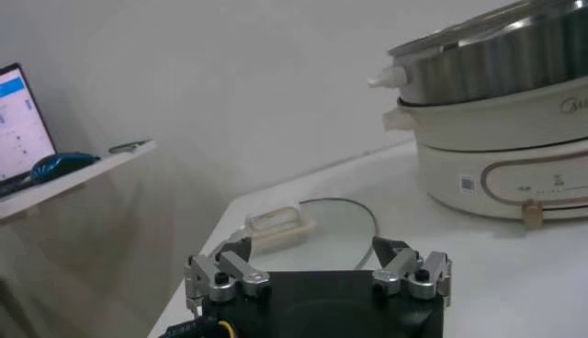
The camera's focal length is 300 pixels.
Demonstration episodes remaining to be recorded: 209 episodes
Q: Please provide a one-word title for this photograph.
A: Workspace
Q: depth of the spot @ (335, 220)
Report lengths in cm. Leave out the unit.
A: 49.0
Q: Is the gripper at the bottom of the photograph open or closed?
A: The gripper is open.
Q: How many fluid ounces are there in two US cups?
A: 16 fluid ounces
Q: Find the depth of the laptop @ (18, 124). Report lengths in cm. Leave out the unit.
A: 69.6
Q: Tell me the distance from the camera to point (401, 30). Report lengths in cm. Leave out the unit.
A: 65.5
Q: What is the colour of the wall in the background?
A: Light grey
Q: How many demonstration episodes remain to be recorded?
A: 209 episodes
